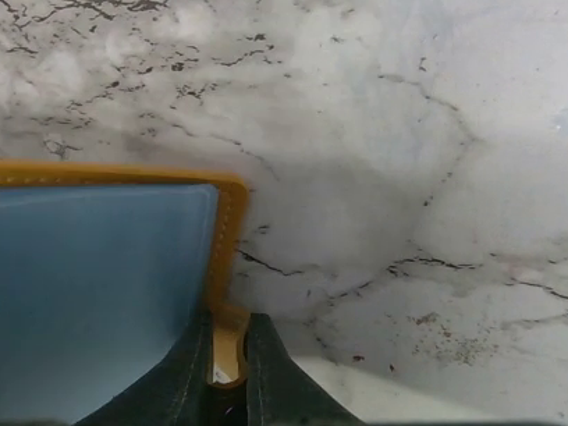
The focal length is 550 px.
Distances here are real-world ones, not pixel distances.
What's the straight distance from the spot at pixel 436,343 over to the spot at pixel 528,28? 7 centimetres
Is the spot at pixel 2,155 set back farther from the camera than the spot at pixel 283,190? yes
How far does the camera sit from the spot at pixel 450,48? 10 centimetres
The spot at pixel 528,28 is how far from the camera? 10 centimetres
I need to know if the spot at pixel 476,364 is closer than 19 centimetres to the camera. yes
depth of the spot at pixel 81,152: 15 centimetres
